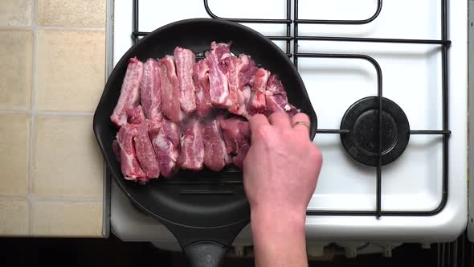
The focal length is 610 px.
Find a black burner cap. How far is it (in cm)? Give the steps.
Location: (369, 131)
Endpoints: (341, 125), (409, 137)
Apparent span = sqrt((409 - 341)^2 + (137 - 125)^2) = 69 px
True span: about 9.6 cm
Depth = focal length * true span / apparent span = 610 * 9.6 / 69 = 84.9 cm
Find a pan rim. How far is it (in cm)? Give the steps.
Location: (128, 56)
Endpoints: (128, 198), (234, 22)
Apparent span = sqrt((234 - 128)^2 + (198 - 22)^2) = 205 px
True span: about 27.3 cm
Depth = focal length * true span / apparent span = 610 * 27.3 / 205 = 81.2 cm
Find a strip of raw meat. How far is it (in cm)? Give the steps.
Location: (128, 92)
Endpoints: (117, 125), (138, 60)
Apparent span = sqrt((138 - 117)^2 + (125 - 60)^2) = 68 px
True span: about 9.1 cm
Depth = focal length * true span / apparent span = 610 * 9.1 / 68 = 81.6 cm
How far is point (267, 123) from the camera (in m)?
0.744
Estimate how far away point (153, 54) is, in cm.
83.7
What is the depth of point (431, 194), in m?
0.871
